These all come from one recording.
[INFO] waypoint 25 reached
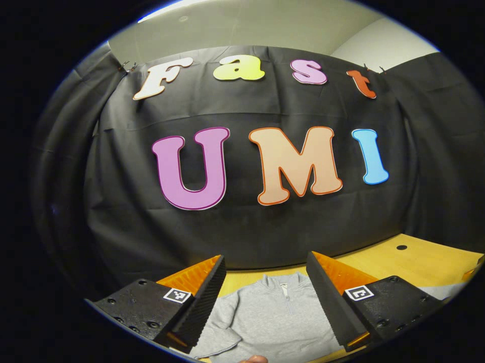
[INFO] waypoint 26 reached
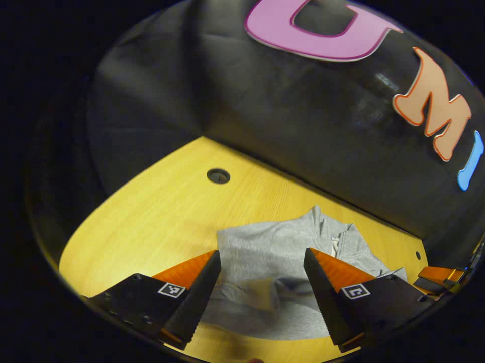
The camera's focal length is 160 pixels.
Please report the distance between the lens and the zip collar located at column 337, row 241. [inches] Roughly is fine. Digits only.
11
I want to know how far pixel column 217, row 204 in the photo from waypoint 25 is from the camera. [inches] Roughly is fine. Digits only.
22
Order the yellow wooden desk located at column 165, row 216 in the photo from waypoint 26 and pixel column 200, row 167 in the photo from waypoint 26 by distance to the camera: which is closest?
yellow wooden desk located at column 165, row 216 in the photo from waypoint 26
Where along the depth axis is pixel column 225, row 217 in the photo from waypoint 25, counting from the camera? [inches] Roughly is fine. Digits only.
22
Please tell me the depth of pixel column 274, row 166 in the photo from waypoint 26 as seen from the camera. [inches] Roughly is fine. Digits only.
17
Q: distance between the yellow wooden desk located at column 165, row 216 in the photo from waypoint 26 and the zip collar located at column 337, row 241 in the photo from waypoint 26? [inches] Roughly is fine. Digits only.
14
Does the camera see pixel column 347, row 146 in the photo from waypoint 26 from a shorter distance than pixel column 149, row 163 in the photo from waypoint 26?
Yes
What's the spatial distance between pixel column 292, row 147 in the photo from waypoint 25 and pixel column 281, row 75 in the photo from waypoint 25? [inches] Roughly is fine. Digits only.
17
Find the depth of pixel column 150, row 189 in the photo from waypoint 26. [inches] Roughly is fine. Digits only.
11
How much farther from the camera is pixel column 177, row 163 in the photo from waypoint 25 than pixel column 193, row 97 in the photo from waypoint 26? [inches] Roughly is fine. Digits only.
10
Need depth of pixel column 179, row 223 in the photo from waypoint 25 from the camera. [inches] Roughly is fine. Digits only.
22
